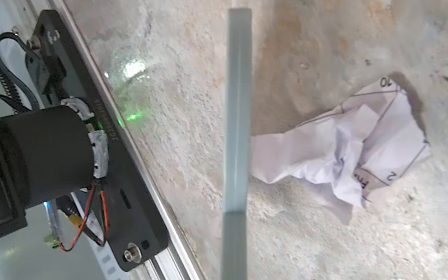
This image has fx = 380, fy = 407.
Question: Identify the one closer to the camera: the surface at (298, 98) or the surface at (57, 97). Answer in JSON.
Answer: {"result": "surface at (298, 98)"}

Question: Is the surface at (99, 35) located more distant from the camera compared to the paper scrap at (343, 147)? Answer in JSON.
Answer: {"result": true}

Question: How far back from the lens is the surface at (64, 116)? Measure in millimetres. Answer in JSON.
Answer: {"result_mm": 272}

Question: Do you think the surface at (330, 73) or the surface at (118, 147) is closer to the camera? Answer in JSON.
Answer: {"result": "surface at (330, 73)"}

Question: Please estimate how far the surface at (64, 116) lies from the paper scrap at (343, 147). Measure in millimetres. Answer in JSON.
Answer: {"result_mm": 200}

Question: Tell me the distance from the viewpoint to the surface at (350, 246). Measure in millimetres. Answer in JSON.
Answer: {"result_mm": 181}

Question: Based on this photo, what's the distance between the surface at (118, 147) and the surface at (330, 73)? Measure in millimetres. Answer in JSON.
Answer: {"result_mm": 170}

